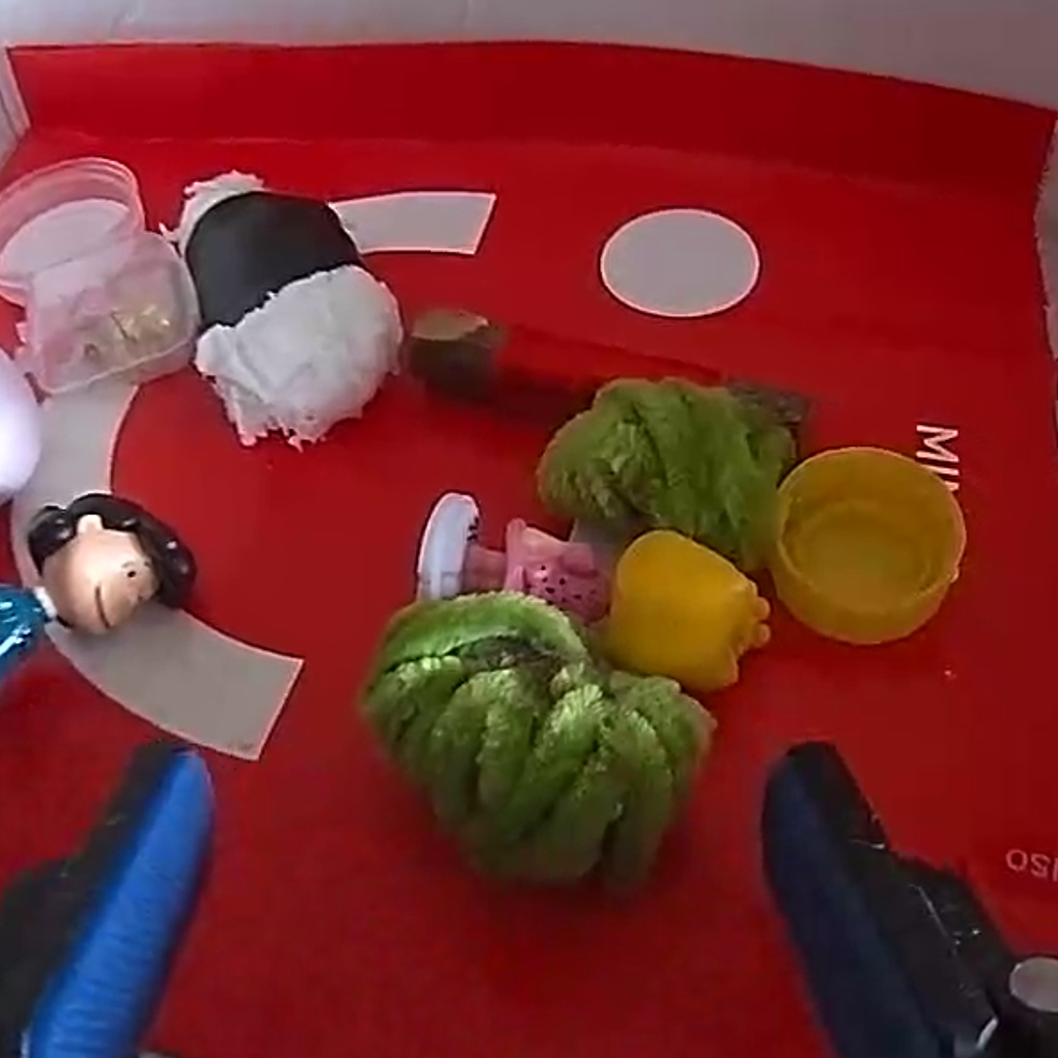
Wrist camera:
Question: To drag a cursor across this photo from the green yarn ball to the yellow cup, which way would you move the mouse, right or left?
Answer: Right.

Question: The green yarn ball is not as close as the yellow cup to which side edge of the photo, right or left?
Answer: Right.

